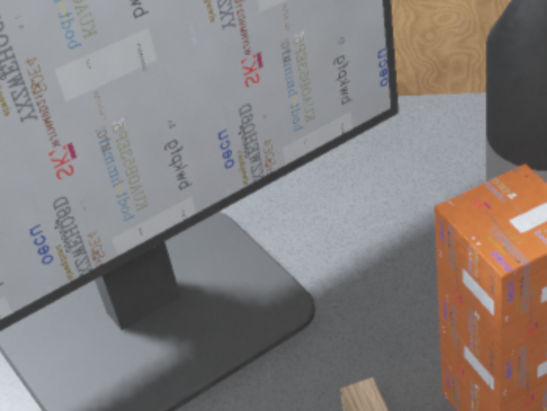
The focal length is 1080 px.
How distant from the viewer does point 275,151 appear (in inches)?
34.02

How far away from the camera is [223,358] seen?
0.850 m

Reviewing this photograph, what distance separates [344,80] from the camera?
0.867 m

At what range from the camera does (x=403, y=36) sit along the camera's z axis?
1.211m
